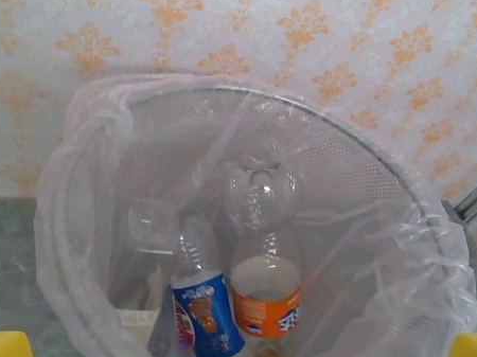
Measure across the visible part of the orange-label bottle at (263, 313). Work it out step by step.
Actual size ≈ 6.3 cm
Endpoints: (235, 314), (298, 313)
Size in the image = √((298 - 235)² + (314 - 313)²) = 63 px
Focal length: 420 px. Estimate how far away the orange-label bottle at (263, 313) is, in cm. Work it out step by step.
Distance from the camera = focal length × actual size / size in the image = 420 × 6.3 / 63 = 42.0 cm
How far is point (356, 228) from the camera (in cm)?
35.7
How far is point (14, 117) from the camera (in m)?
0.456
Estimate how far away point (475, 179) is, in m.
0.761
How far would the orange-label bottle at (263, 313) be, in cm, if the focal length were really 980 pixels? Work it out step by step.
Distance from the camera = focal length × actual size / size in the image = 980 × 6.3 / 63 = 98.0 cm
